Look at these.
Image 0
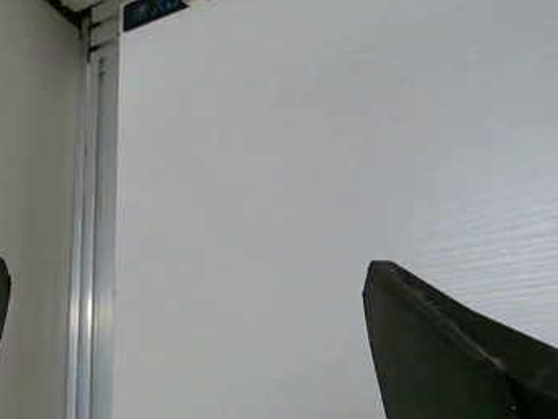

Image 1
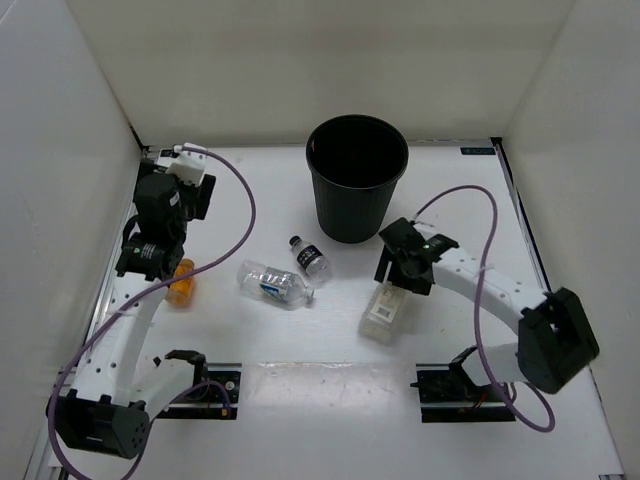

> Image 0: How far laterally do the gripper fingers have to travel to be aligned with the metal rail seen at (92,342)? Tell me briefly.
Should be 94 mm to the left.
